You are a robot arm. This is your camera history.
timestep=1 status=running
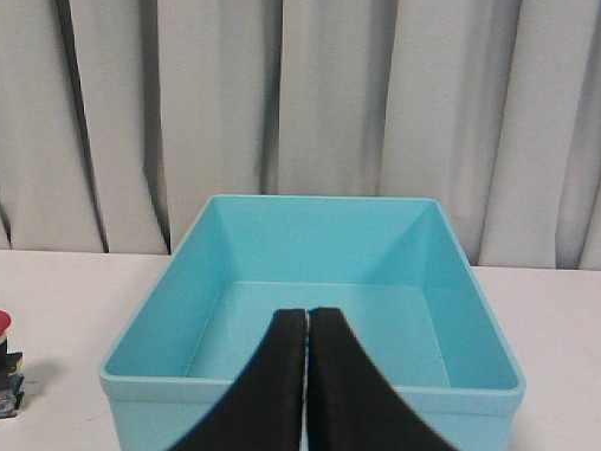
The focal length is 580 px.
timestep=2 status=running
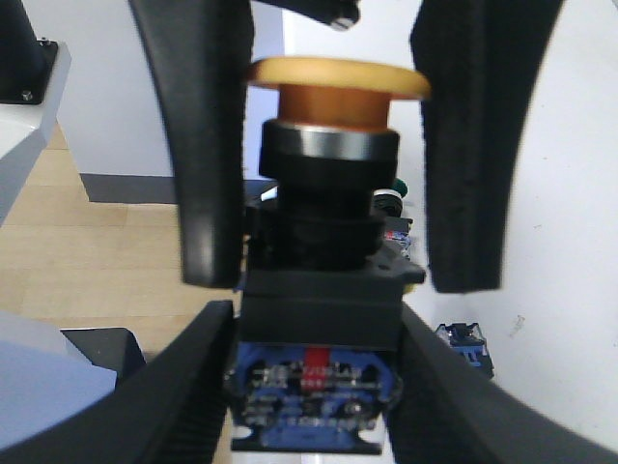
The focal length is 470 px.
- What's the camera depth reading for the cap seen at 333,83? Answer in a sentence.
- It's roughly 8.5cm from the lens.
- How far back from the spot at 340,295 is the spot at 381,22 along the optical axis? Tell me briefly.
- About 48.5cm further away.
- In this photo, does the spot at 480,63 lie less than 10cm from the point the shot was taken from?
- Yes
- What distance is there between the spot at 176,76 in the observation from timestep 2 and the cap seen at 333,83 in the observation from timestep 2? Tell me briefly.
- Around 2.7cm, point to point.
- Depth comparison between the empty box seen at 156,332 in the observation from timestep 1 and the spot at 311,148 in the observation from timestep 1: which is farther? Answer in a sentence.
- The farther one is the spot at 311,148 in the observation from timestep 1.
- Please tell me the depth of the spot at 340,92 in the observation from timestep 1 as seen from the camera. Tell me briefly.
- 60.2cm.
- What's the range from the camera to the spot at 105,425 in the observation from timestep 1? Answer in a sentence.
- It's 43.5cm away.
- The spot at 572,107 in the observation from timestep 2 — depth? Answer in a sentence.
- I'd say 53.5cm.
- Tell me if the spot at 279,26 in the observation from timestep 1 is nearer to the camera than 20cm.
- No
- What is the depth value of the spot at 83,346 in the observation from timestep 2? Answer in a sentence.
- That's 90.3cm.
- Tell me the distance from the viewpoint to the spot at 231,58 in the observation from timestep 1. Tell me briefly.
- Estimated at 57.9cm.
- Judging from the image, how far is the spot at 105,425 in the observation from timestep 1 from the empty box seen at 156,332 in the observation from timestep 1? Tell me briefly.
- Roughly 8.2cm.
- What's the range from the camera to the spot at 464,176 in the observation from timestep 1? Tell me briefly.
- Depth: 63.8cm.
